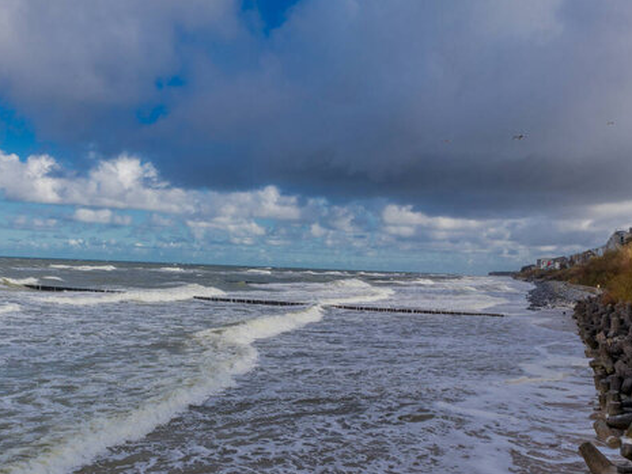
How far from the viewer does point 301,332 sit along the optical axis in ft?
69.6

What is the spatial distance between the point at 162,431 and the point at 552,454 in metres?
5.75

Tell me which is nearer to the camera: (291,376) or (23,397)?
(23,397)

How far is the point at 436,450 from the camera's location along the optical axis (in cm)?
750

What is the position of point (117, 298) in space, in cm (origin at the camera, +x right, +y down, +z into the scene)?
(-1334, 412, 3496)

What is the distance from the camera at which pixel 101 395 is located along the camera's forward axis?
394 inches

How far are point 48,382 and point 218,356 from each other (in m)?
4.57

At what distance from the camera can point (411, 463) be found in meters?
6.94

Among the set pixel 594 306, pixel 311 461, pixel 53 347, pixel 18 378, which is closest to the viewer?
pixel 311 461

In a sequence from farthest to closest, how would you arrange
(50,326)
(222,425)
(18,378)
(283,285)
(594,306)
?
(283,285), (594,306), (50,326), (18,378), (222,425)

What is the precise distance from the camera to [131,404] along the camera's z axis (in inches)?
369

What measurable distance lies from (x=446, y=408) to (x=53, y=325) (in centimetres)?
1662

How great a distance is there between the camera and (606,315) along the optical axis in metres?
18.9

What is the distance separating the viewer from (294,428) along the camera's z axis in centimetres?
843

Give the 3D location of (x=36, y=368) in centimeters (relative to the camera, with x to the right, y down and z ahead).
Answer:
(-666, 314, 1234)

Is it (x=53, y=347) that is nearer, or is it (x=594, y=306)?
(x=53, y=347)

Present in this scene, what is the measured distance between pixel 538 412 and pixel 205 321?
55.3 ft

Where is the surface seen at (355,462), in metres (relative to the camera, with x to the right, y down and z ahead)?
(0.52, 3.00, 6.97)

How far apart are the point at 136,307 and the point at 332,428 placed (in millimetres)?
23032

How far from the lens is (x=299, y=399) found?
1023 cm

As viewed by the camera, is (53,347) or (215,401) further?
(53,347)

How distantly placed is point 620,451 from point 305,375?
274 inches

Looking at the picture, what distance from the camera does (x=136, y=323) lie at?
21.6m
